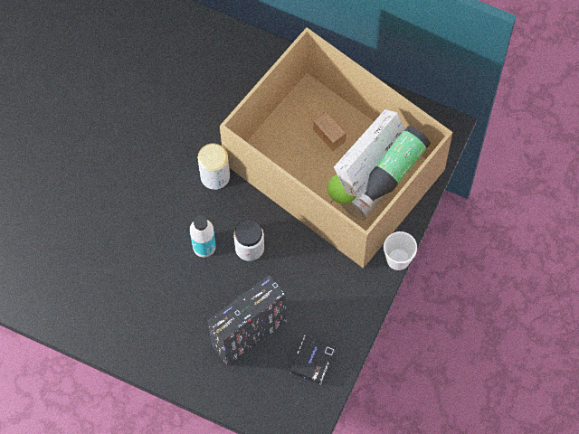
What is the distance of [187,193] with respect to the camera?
12.799 ft

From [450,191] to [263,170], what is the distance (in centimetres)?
104.3

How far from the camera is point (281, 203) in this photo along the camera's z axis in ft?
12.691

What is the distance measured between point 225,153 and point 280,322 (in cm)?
39.0

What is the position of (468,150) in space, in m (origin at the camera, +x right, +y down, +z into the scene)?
(0.452, -0.168, 4.379)

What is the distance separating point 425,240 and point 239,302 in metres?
1.141

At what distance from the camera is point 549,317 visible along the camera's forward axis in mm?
4562

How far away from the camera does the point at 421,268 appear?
181.49 inches

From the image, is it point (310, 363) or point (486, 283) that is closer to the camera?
point (310, 363)

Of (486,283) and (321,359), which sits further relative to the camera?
(486,283)

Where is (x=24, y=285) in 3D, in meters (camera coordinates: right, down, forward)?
(-0.585, 0.151, 3.830)

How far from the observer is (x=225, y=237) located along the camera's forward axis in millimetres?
3865

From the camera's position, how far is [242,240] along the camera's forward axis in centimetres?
374.6

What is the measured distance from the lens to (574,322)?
4557mm

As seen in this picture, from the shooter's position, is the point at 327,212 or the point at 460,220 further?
the point at 460,220

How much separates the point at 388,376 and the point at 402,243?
775 mm

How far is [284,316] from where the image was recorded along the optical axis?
3751mm

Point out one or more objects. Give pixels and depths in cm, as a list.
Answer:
- box (313, 360): 374.0 cm
- bottle (394, 165): 370.2 cm
